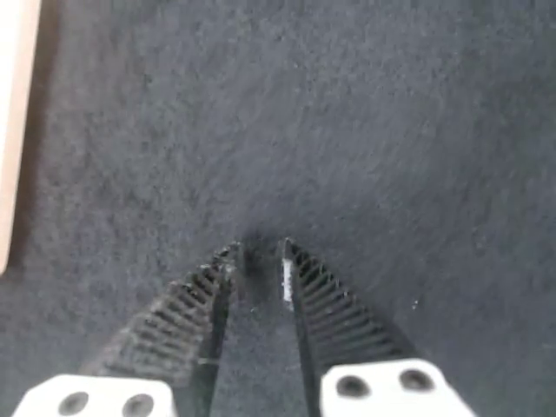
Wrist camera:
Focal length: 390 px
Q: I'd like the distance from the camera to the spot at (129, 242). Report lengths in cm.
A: 12.3 cm
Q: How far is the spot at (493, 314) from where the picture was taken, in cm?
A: 13.7 cm
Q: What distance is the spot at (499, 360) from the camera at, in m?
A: 0.141 m
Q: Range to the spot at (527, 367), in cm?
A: 14.2 cm
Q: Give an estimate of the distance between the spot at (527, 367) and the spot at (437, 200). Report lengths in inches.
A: 2.9 in
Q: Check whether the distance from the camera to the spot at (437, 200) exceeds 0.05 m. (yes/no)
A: yes
